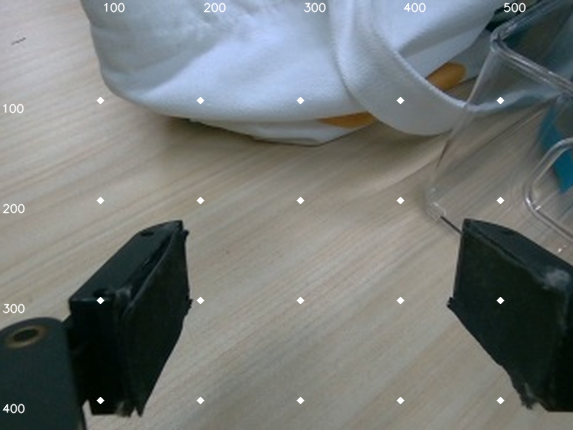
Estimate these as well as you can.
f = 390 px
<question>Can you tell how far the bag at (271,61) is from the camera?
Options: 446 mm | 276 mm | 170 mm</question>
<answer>170 mm</answer>
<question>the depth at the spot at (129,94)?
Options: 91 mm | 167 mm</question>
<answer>167 mm</answer>
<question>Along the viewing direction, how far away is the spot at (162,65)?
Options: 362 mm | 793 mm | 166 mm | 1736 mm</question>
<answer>166 mm</answer>
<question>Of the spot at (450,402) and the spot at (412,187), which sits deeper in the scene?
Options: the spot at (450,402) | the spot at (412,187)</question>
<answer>the spot at (412,187)</answer>
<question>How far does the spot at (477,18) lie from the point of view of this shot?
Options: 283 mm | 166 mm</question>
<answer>166 mm</answer>
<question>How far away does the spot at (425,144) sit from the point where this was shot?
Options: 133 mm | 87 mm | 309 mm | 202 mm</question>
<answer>202 mm</answer>
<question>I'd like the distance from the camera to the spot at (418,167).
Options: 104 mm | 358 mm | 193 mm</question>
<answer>193 mm</answer>
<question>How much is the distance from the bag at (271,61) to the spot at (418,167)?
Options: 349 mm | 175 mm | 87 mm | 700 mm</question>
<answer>87 mm</answer>
